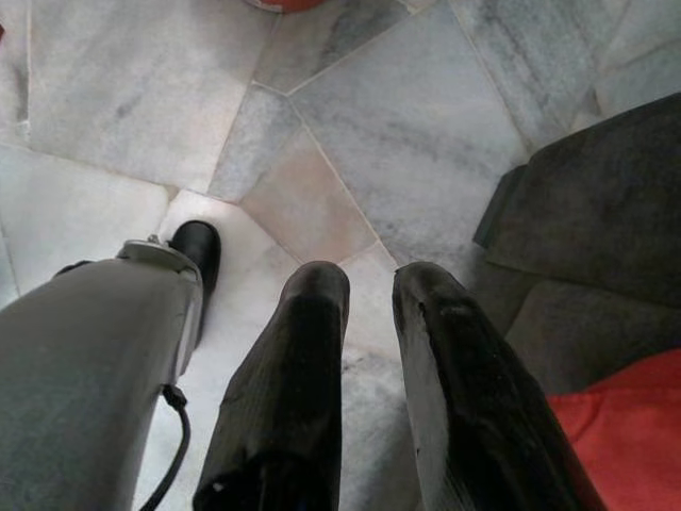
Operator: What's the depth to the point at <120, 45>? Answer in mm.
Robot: About 578mm
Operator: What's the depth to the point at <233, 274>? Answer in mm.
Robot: About 635mm
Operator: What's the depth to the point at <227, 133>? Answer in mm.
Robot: About 612mm
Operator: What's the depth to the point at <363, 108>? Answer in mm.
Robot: About 638mm
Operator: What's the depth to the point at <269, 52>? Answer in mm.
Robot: About 606mm
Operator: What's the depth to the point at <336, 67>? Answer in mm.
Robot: About 624mm
